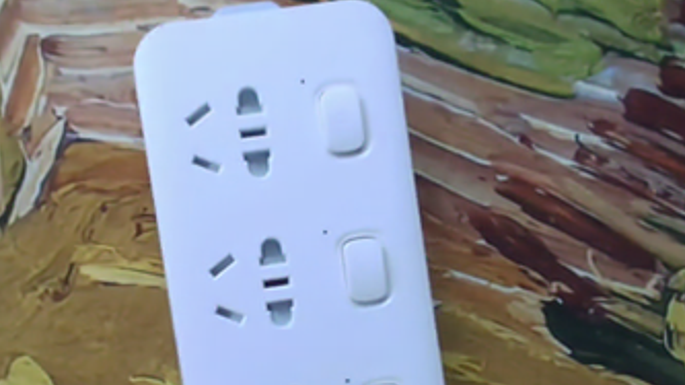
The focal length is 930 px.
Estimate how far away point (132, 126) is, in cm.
27.6
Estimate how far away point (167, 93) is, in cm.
24.8
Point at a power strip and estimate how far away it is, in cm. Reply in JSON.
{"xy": [266, 79], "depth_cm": 25.0}
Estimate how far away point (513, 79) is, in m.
0.285
